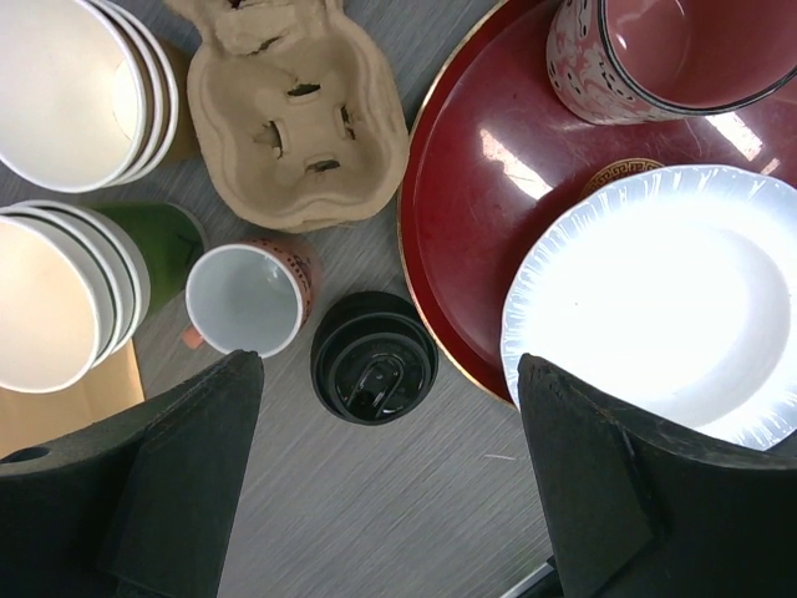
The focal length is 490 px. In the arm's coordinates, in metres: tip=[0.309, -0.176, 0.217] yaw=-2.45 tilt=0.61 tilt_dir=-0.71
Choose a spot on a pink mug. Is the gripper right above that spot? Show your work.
Pink mug: pixel (250, 289)
Where the gripper would land: (425, 250)
Error right in the picture ≈ -0.101 m
Error up in the picture ≈ -0.016 m
Picture right, in the arm's axes = (cos(yaw), sin(yaw)) = (cos(-2.45), sin(-2.45)) = (-0.770, -0.638)
Picture up, in the arm's axes = (-sin(yaw), cos(yaw)) = (0.638, -0.770)
Move = error right × picture right + error up × picture up = -0.101 × (-0.770, -0.638) + (-0.016) × (0.638, -0.770) = (0.068, 0.077) m
Goal = tip + move = (0.309, -0.176) + (0.068, 0.077) = (0.377, -0.099) m
Length of the move = √(0.068² + 0.077²) = 0.103 m
Lined up (within 0.02 m)? 0.103 ≥ 0.02, so no
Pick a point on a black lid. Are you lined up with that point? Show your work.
Black lid: pixel (375, 351)
Where the gripper would land: (425, 250)
Error right in the picture ≈ -0.029 m
Error up in the picture ≈ -0.060 m
Picture right, in the arm's axes = (cos(yaw), sin(yaw)) = (cos(-2.45), sin(-2.45)) = (-0.770, -0.638)
Picture up, in the arm's axes = (-sin(yaw), cos(yaw)) = (0.638, -0.770)
Move = error right × picture right + error up × picture up = -0.029 × (-0.770, -0.638) + (-0.060) × (0.638, -0.770) = (-0.016, 0.065) m
Goal = tip + move = (0.309, -0.176) + (-0.016, 0.065) = (0.293, -0.111) m
Length of the move = √((-0.016)² + 0.065²) = 0.067 m
Lined up (within 0.02 m)? 0.067 ≥ 0.02, so no
